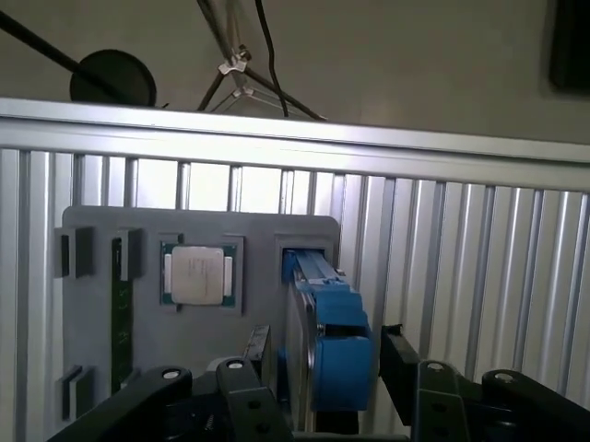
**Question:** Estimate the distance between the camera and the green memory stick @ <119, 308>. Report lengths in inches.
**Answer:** approx. 10.4in

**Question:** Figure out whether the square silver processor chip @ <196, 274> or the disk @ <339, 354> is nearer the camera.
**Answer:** the disk

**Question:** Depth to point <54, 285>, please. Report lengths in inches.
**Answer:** approx. 10.9in

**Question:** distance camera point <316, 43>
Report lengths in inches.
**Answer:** approx. 42.1in

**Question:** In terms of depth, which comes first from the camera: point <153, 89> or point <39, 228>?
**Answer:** point <39, 228>

